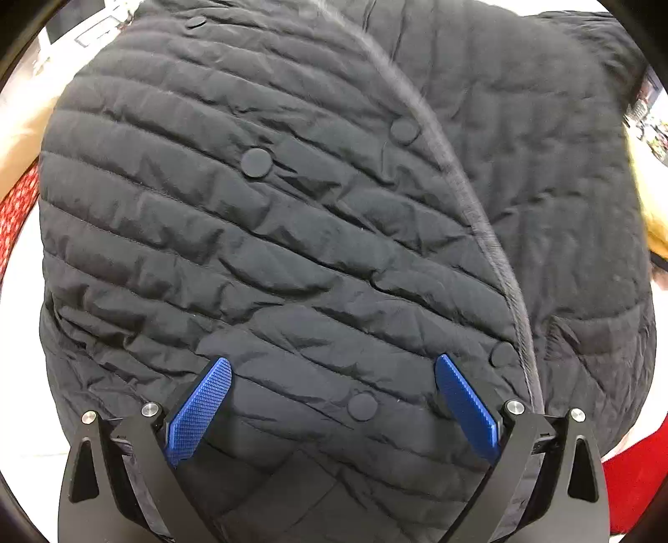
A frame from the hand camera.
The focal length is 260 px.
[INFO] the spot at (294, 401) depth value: 11 cm
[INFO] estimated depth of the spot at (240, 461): 9 cm
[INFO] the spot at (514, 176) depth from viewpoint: 12 cm
